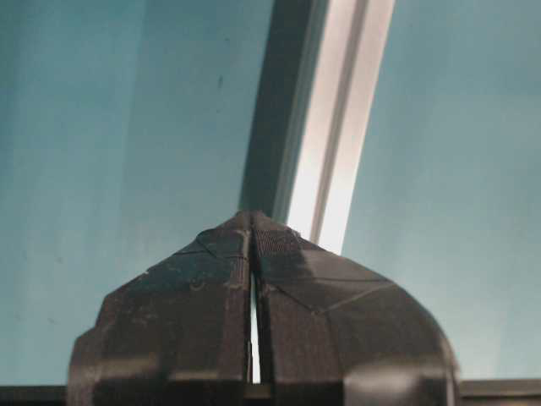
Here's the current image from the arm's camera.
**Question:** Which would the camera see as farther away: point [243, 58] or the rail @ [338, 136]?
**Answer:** Probably point [243, 58].

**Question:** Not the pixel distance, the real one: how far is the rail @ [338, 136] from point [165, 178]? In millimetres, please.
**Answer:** Close to 111 mm.

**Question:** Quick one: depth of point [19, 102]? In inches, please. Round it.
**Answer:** Depth: 12 in.

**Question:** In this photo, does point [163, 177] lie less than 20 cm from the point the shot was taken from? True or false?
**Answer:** False.

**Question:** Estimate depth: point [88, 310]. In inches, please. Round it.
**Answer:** That's 13 in.

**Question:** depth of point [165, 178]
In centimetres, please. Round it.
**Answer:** It's 32 cm away.

